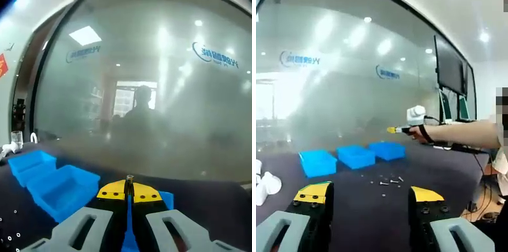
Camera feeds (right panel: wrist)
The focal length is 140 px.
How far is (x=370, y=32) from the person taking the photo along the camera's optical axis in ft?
2.79

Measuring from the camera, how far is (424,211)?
2.87 inches

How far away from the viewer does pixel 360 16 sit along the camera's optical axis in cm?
78.1

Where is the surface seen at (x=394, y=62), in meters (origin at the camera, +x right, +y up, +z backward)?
(0.109, 0.518, -1.016)

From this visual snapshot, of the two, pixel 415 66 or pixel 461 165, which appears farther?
pixel 415 66

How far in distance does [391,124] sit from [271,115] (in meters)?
0.81

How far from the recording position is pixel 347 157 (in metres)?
0.53

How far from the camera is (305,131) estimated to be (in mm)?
645

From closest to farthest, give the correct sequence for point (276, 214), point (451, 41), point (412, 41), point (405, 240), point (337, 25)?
point (276, 214) → point (405, 240) → point (337, 25) → point (412, 41) → point (451, 41)

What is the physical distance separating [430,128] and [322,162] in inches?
16.26

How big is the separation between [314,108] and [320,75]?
193 millimetres

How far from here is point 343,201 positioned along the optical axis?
0.961ft

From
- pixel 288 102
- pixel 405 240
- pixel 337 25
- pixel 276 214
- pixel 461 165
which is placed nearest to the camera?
pixel 276 214

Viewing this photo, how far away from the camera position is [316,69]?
0.65 meters

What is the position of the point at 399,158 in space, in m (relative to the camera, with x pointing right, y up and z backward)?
(0.087, -0.161, -0.657)

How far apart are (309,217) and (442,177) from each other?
46.2 cm

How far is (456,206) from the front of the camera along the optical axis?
0.25 m

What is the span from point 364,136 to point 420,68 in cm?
91.0

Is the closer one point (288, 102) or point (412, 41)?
point (288, 102)

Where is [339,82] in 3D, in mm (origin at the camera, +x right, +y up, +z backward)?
(-250, 259, -747)

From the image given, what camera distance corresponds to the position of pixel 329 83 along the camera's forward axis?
2.332ft

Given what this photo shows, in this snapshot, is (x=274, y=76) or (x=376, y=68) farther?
(x=376, y=68)

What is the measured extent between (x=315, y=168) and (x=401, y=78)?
937mm
